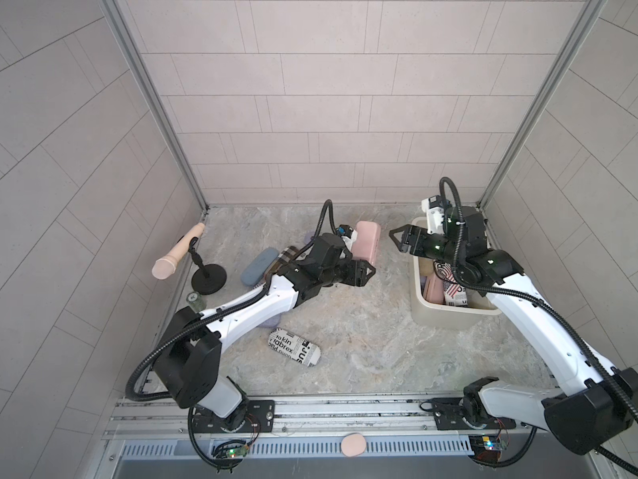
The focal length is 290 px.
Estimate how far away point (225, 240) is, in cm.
110.1
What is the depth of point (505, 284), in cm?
49.7
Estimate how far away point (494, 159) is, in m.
1.092
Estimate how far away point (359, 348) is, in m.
0.855
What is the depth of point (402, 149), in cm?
106.5
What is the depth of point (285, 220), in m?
1.177
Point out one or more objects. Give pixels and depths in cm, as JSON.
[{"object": "newspaper case front", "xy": [297, 348], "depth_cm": 82.2}, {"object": "green small object", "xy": [193, 298], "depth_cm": 87.5}, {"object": "black microphone stand", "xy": [207, 280], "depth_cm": 96.9}]
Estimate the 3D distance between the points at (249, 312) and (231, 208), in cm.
80.8
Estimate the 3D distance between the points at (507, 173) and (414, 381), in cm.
81.7
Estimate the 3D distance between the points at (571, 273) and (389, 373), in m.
0.579
